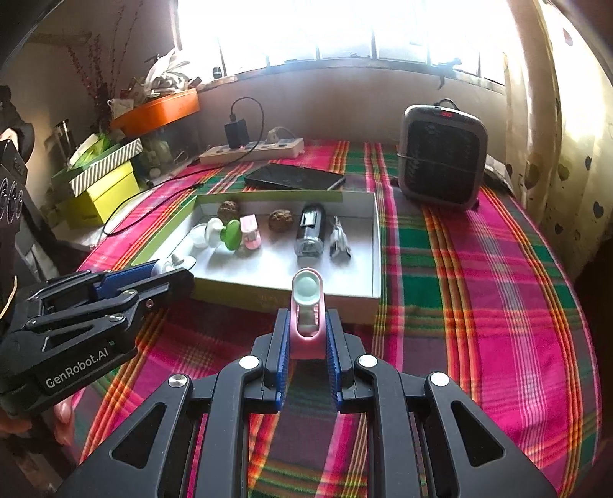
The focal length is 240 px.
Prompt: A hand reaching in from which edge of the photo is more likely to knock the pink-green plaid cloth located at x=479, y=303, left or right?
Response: right

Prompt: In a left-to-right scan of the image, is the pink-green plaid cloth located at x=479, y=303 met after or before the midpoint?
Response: after

